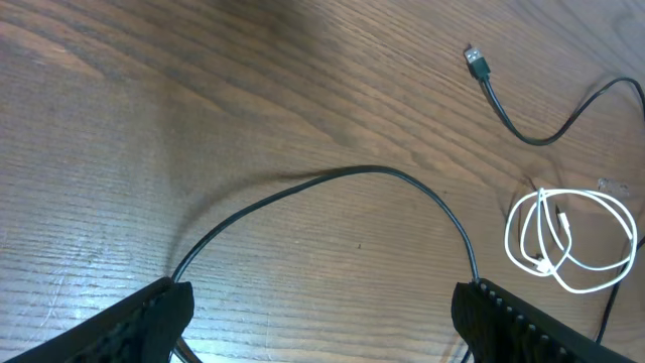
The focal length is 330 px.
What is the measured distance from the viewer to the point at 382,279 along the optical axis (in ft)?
0.95

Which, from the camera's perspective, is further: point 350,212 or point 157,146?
point 350,212

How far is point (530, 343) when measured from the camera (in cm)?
6.6

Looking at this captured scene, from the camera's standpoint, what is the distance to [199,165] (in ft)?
0.74

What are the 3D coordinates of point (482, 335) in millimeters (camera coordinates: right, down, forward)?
(42, 41, 86)

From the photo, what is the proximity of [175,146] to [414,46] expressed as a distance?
0.22m

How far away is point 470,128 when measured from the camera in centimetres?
32.9

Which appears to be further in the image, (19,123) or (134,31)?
(134,31)

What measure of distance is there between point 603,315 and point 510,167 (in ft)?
0.93

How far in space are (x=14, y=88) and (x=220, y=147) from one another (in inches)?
4.54

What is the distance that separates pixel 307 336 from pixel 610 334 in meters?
0.47

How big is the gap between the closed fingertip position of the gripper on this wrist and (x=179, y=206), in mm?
159

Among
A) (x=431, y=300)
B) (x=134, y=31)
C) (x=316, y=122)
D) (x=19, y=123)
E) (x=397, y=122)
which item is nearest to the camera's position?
(x=19, y=123)

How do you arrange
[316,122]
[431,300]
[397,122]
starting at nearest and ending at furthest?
[316,122], [397,122], [431,300]

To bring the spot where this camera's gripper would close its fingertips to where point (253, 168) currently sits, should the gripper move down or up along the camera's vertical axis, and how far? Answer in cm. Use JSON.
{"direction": "up", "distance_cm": 4.3}

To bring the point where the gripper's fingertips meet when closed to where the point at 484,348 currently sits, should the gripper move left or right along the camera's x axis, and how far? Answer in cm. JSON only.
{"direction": "right", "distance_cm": 4.3}

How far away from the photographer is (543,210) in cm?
38.3

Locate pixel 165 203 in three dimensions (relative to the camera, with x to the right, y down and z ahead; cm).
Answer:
(-10.6, 1.4, 21.7)

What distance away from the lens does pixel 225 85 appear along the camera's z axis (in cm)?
23.0

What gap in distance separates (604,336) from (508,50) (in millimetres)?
414

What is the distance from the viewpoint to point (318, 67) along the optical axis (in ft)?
0.85

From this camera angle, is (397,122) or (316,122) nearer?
(316,122)

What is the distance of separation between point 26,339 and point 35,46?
169 millimetres

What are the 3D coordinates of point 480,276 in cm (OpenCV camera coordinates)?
(16.3, 10.0, 34.2)

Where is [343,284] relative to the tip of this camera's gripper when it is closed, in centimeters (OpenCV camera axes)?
(1.6, 5.2, 17.9)

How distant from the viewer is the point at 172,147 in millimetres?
217

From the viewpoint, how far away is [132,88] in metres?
0.21
